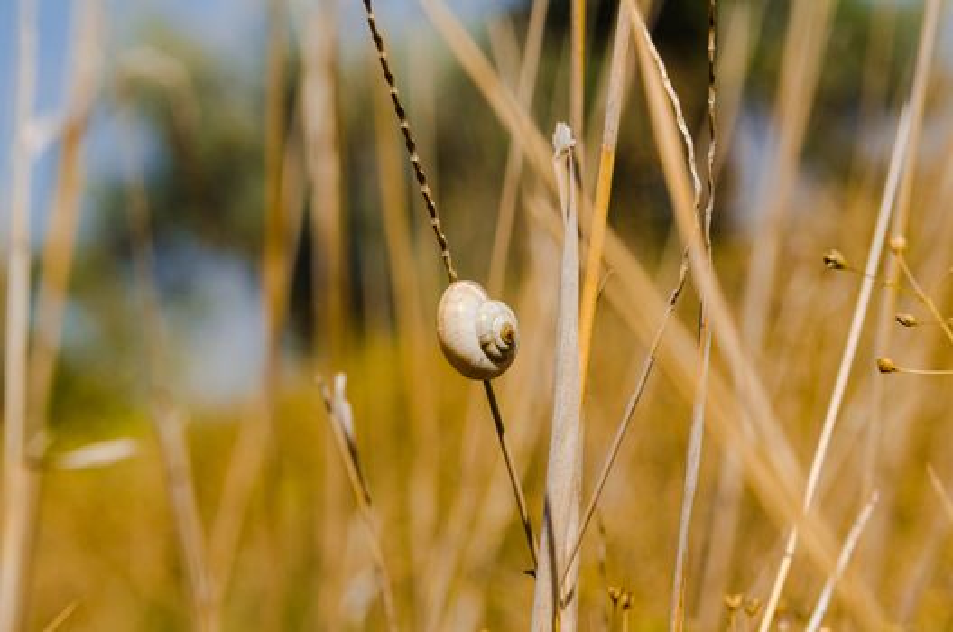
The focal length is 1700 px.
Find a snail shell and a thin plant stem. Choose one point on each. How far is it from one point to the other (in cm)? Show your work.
Snail shell: pixel (477, 331), depth ≈ 23.4 cm
Thin plant stem: pixel (625, 418), depth ≈ 23.1 cm
Offset in the image plane ≈ 2.3 cm
Depth offset = 23.4 - 23.1 = 0.3 cm
Straight-line distance = sqrt(offset in the image plane^2 + depth offset^2) = sqrt(2.3^2 + 0.3^2) = 2.3 cm
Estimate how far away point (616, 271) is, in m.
0.27
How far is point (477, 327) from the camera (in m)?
0.23
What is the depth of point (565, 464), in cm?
22.9
